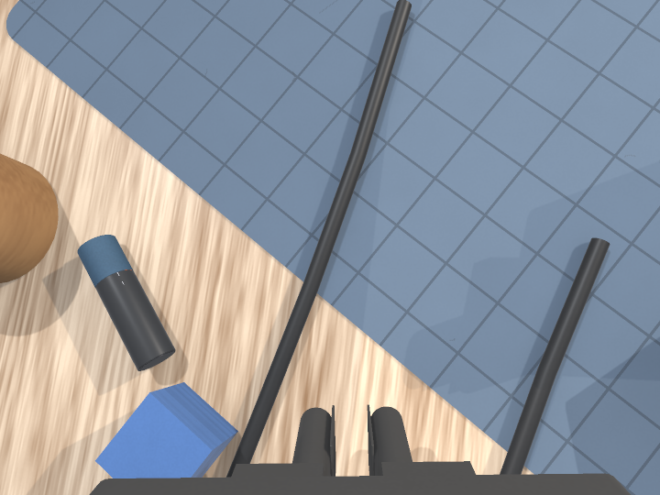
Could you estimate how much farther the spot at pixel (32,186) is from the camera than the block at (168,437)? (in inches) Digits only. 1.3
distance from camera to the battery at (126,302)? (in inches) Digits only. 6.9
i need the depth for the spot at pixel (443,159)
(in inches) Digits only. 7.2
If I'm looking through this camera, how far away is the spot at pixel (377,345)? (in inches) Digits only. 7.0
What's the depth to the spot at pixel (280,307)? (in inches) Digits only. 7.2
